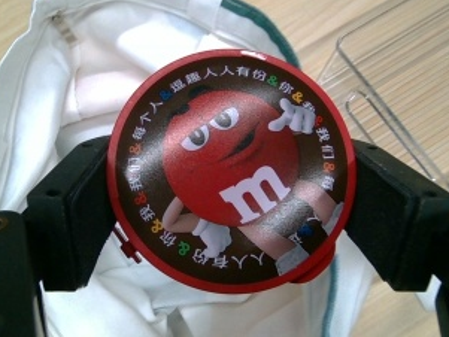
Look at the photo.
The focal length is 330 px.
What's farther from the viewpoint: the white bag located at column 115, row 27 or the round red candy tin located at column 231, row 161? The white bag.
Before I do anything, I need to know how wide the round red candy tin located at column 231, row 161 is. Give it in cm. 5.9 cm.
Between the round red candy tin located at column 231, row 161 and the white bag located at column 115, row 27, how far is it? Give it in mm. 237 mm.
